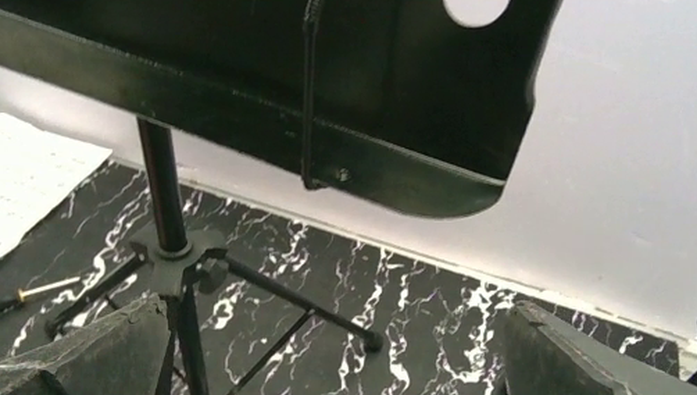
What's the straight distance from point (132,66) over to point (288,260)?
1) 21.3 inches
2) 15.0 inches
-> 1) 21.3 inches
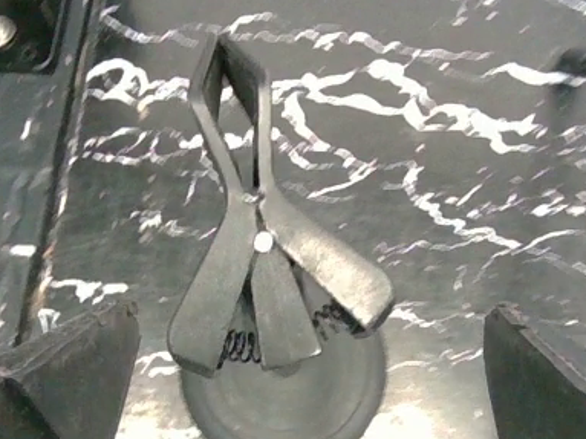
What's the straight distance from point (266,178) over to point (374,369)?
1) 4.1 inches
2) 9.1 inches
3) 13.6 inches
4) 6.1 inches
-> 2) 9.1 inches
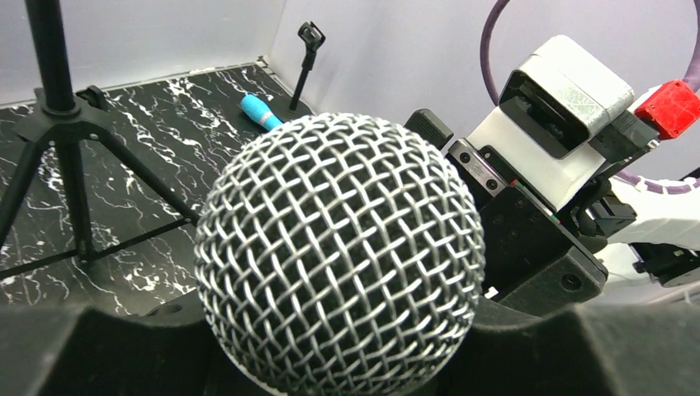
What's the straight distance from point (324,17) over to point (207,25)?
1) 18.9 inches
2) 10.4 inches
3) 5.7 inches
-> 2) 10.4 inches
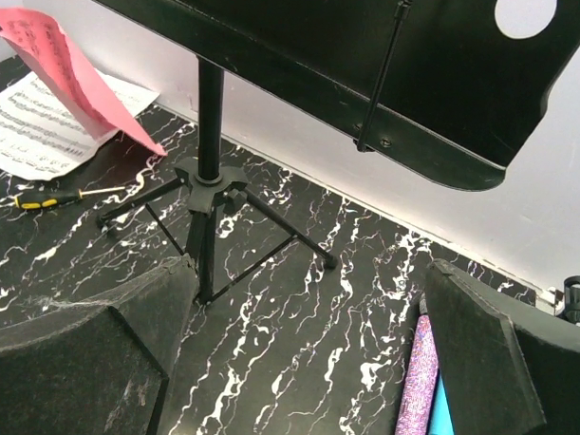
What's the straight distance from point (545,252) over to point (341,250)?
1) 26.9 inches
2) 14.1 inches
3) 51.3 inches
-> 2) 14.1 inches
